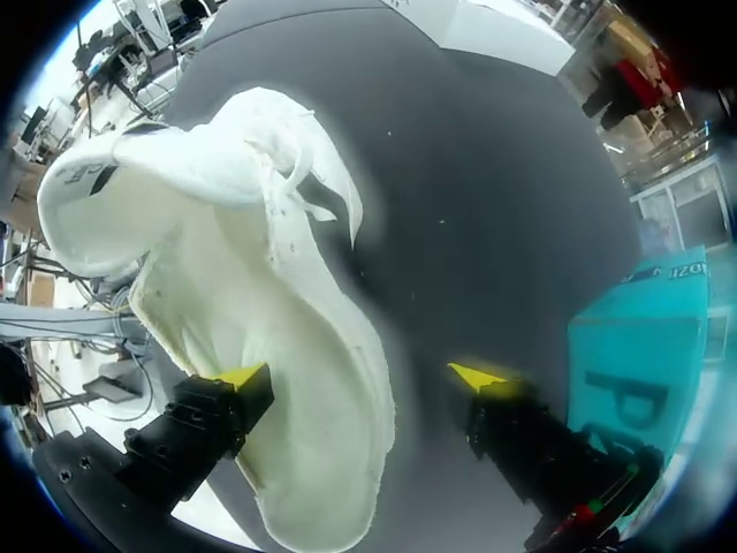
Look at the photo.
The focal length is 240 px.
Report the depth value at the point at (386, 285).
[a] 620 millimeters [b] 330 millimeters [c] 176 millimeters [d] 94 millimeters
c
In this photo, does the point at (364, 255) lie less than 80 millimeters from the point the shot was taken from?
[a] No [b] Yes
a
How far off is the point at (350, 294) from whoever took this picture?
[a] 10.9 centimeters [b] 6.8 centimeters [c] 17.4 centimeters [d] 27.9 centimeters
c
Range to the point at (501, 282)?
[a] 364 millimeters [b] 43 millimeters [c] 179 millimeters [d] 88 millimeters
c
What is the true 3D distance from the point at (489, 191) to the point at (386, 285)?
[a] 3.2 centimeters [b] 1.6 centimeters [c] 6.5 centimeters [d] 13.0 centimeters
d
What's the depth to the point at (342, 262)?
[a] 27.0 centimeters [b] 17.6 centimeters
b
